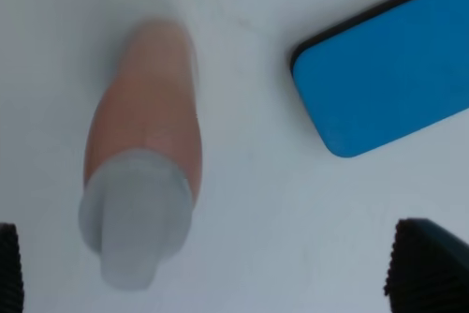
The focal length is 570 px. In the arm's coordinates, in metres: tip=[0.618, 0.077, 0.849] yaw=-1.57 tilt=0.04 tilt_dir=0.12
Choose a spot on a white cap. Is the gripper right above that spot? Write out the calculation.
White cap: pixel (135, 217)
Spot straight below the gripper: (198, 194)
Error right in the image ≈ -0.015 m
Error up in the image ≈ -0.001 m
Image right, in the arm's axes = (cos(yaw), sin(yaw)) = (cos(-1.57), sin(-1.57)) = (0.001, -1.000)
Image up, in the arm's axes = (-sin(yaw), cos(yaw)) = (1.000, 0.001)
Move = error right × image right + error up × image up = -0.015 × (0.001, -1.000) + (-0.001) × (1.000, 0.001) = (-0.001, 0.015) m
Target = tip + move = (0.618, 0.077) + (-0.001, 0.015) = (0.617, 0.092) m
Length of the move = √((-0.001)² + 0.015²) = 0.015 m
Lined up (within 0.02 m)? 0.015 < 0.02, so yes
